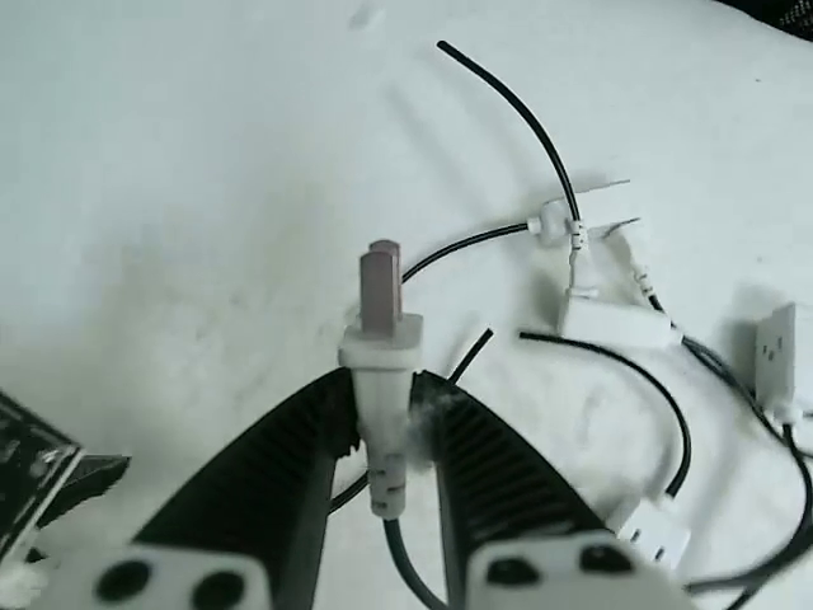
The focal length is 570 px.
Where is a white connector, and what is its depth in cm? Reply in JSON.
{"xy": [642, 521], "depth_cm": 25.7}
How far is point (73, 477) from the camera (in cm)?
24.1
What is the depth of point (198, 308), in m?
0.31
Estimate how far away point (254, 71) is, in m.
0.35
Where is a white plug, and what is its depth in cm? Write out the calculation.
Position in the image: (783, 333)
Endpoints: (784, 306), (784, 423)
Span in the image = 423 - 306 = 117 px
Physical span ≈ 5.3 cm
Depth = focal length · physical span / span in the image = 570 · 5.3 / 117 = 25.8 cm
